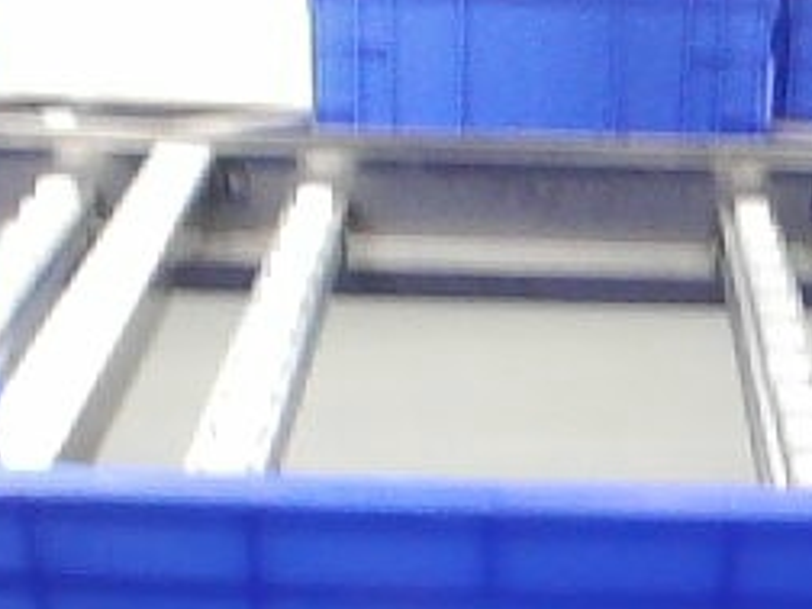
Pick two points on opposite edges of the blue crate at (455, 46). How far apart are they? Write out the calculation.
Real size ≈ 42.1 cm
Edge pixels: (314, 41), (769, 54)
Size in pixels = sqrt((769 - 314)^2 + (54 - 41)^2) = 455 px
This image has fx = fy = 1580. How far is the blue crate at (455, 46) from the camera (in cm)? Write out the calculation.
Distance = focal length * real size / size in pixels = 1580 * 42.1 / 455 = 146.2 cm
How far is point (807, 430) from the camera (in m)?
0.840
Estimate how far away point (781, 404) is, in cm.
86.6
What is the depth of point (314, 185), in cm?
112.3
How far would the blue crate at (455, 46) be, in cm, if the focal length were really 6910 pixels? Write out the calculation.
Distance = focal length * real size / size in pixels = 6910 * 42.1 / 455 = 639.4 cm
